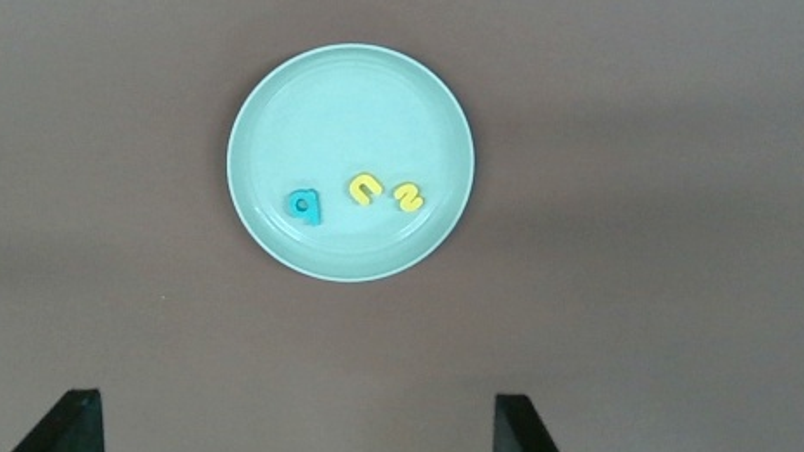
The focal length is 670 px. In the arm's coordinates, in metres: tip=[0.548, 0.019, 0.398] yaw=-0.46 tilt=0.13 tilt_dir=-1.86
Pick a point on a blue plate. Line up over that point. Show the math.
Blue plate: at (347, 111)
Spot straight below the gripper: (319, 120)
Error right in the image ≈ 0.023 m
Error up in the image ≈ 0.008 m
Image right, in the arm's axes = (cos(yaw), sin(yaw)) = (cos(-0.46), sin(-0.46)) = (0.896, -0.444)
Image up, in the arm's axes = (-sin(yaw), cos(yaw)) = (0.444, 0.896)
Move = error right * image right + error up * image up = 0.023 * (0.896, -0.444) + 0.008 * (0.444, 0.896) = (0.024, -0.003) m
Goal = tip + move = (0.548, 0.019) + (0.024, -0.003) = (0.572, 0.016) m
Distance to move = sqrt(0.024^2 + (-0.003)^2) = 0.024 m
Lined up already (within 0.02 m)? 0.024 >= 0.02, so no
